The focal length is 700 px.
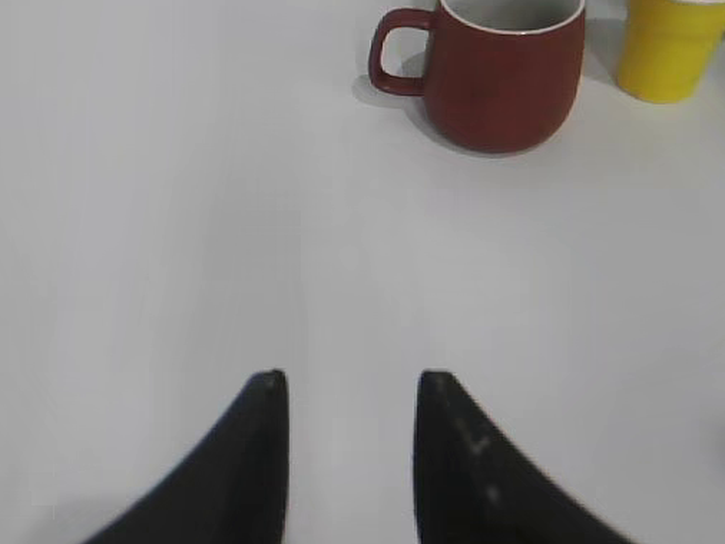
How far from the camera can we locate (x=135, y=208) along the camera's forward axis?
0.393 meters

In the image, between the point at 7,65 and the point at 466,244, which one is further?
the point at 7,65

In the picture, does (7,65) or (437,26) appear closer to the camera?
(437,26)

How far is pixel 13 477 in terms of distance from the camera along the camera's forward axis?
11.58 inches

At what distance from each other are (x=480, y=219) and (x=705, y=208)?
117 mm

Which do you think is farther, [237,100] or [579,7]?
[237,100]

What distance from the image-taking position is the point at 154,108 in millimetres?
451

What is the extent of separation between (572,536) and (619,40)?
47.3 centimetres

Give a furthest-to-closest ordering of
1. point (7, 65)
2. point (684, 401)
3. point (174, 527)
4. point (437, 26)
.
point (7, 65)
point (437, 26)
point (684, 401)
point (174, 527)

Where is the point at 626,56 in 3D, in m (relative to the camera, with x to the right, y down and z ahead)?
(0.160, -0.131, 0.432)

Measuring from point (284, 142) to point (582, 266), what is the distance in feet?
0.616

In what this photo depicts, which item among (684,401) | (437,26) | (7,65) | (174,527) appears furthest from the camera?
(7,65)

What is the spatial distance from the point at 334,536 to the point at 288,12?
389 millimetres

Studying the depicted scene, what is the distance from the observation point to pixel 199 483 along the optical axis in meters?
0.083

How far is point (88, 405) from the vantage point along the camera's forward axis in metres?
0.314

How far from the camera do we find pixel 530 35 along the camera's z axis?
0.353 m

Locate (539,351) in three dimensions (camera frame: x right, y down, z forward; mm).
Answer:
(80, 36, 327)

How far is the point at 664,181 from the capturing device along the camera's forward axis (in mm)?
395

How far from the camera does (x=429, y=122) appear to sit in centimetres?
43.4

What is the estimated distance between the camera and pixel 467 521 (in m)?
0.081

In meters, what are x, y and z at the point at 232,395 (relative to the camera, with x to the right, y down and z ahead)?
(-0.058, 0.055, 0.315)

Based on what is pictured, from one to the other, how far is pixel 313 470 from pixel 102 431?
9.4 centimetres

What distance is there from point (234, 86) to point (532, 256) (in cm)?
23.2
